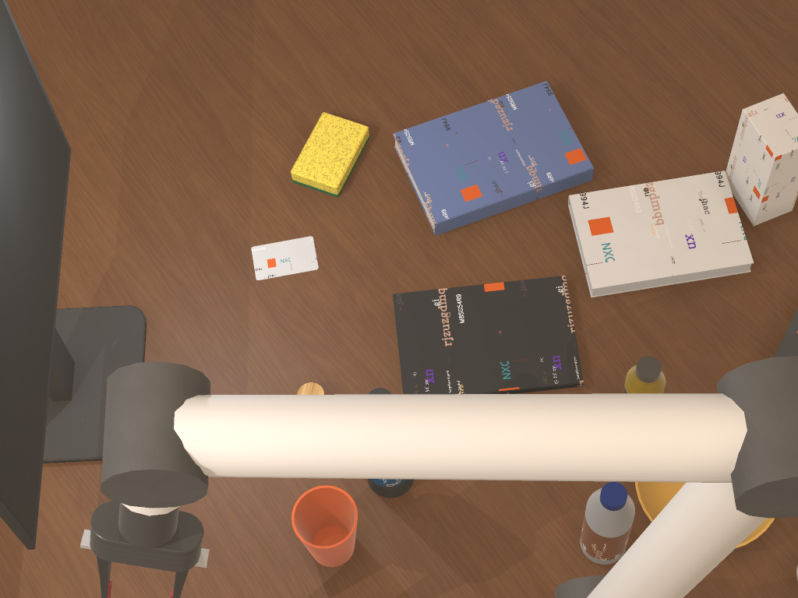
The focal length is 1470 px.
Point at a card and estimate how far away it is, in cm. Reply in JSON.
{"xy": [284, 258], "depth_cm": 200.1}
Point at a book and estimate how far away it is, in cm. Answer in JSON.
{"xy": [488, 339], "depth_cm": 191.6}
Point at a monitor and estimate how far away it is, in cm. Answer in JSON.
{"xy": [35, 302], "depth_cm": 172.2}
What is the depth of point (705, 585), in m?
1.759
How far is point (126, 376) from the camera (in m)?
1.257
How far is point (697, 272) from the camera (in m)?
1.939
